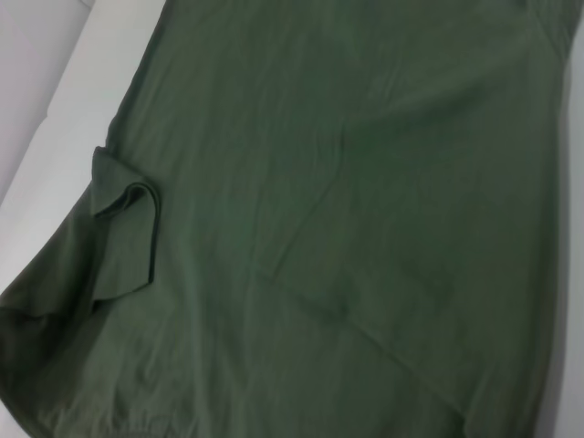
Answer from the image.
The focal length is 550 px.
- Any idea how far the spot at (46, 284) is from the shirt at pixel (365, 229)? I need it in millimetres.
= 343
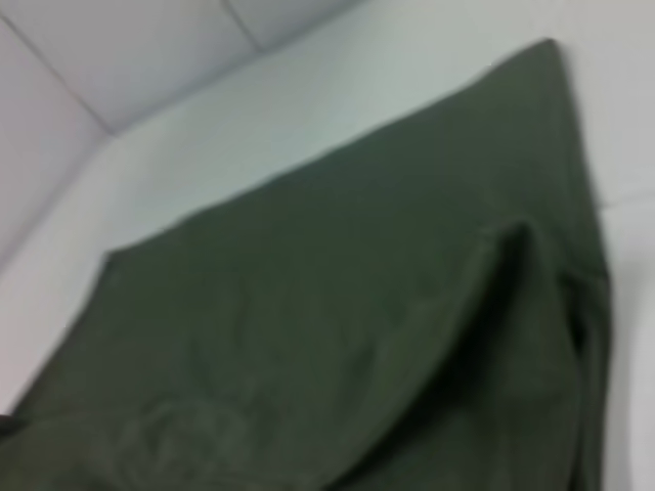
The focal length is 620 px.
- Any idea how far the shirt at pixel (337, 306) is from the spot at (342, 441)? I need it in millimetres.
= 106
